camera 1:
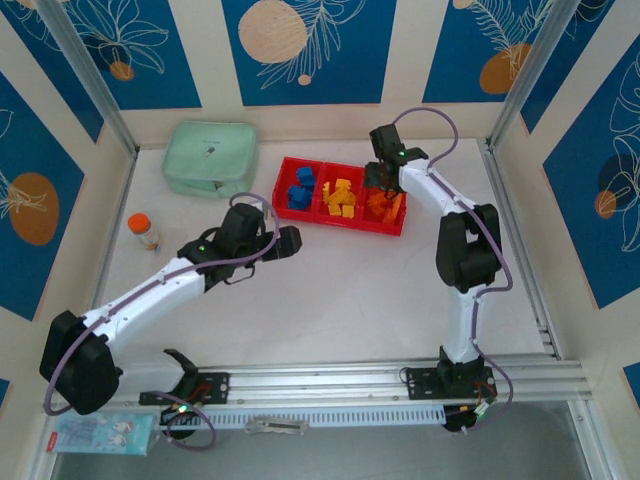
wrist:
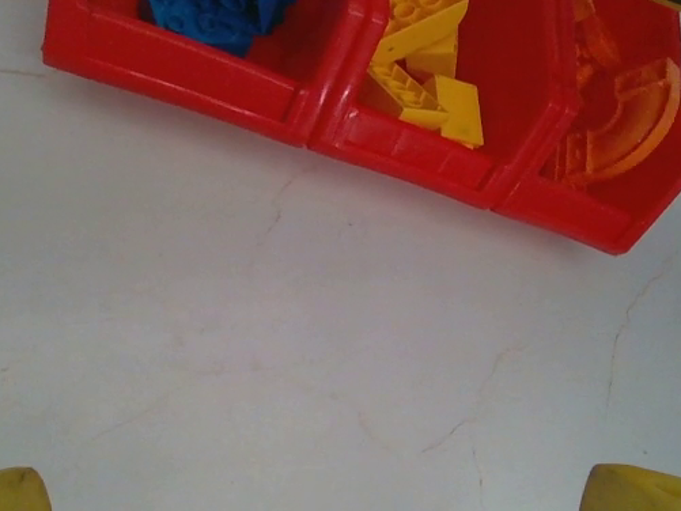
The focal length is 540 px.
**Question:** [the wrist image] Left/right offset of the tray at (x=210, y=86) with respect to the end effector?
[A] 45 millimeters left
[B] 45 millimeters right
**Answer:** A

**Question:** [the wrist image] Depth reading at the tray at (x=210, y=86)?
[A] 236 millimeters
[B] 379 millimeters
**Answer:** A

